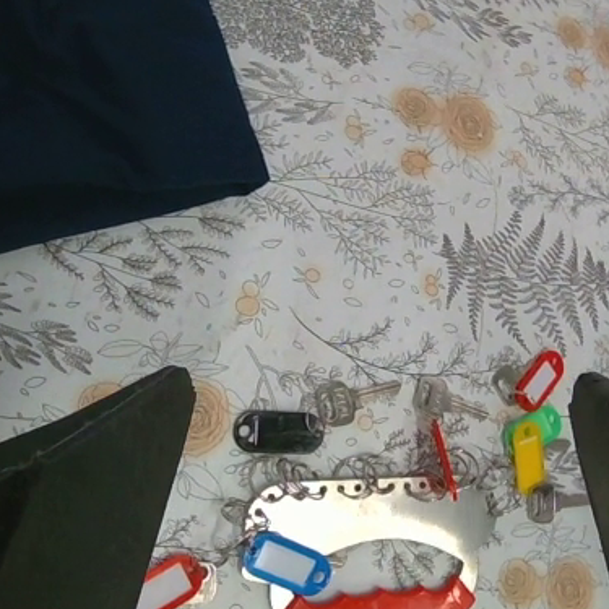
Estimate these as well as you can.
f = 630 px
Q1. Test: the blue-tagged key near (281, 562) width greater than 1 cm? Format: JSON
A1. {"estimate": true}

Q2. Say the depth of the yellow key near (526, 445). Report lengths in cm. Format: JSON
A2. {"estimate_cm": 39.4}

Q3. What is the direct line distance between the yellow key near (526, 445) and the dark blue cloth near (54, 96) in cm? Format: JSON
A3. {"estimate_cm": 32.2}

